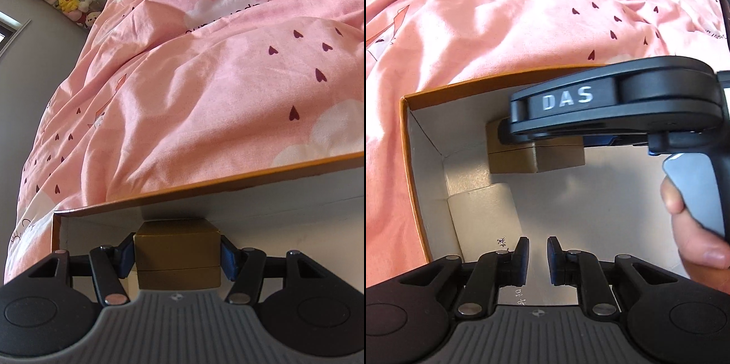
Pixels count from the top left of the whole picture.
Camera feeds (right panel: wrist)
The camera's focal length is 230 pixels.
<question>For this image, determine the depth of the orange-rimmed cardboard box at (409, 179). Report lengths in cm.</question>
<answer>I'd say 10.5 centimeters.</answer>
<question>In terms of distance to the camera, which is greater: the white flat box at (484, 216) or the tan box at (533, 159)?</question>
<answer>The white flat box, by depth.</answer>
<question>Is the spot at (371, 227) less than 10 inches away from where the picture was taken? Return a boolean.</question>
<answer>true</answer>
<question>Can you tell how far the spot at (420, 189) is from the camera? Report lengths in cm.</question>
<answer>The spot at (420, 189) sits about 12.0 centimeters away.</answer>
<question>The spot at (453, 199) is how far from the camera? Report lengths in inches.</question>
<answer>Close to 7.5 inches.</answer>
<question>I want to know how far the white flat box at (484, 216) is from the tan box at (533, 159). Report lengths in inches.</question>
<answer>Best guess: 3.0 inches.</answer>
